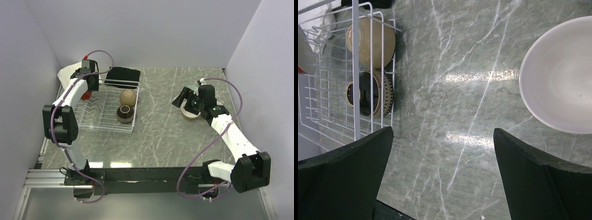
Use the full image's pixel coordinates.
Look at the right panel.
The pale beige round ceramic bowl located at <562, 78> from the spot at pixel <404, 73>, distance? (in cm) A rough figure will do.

30 centimeters.

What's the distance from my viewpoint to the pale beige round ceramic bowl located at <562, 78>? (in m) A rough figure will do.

0.24 meters.

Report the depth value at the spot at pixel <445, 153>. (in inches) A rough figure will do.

14 inches.

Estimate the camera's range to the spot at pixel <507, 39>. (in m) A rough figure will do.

0.27 meters.

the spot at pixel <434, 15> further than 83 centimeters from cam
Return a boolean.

False

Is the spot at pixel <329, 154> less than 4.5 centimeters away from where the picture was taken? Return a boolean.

False

